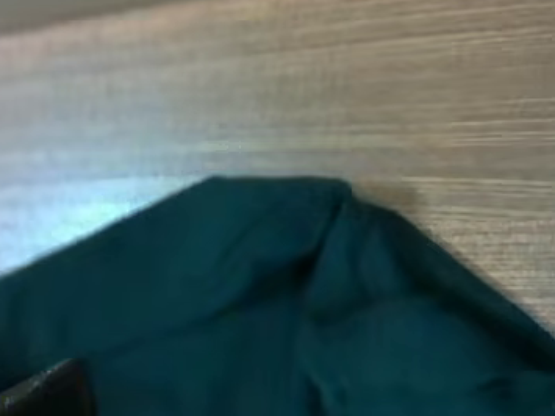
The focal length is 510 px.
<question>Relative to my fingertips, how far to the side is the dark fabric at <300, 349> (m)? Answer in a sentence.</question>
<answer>It's 0.022 meters left.</answer>
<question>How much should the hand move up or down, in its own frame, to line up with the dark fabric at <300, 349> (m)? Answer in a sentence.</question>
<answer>It's 0.092 meters down in the gripper's frame.</answer>
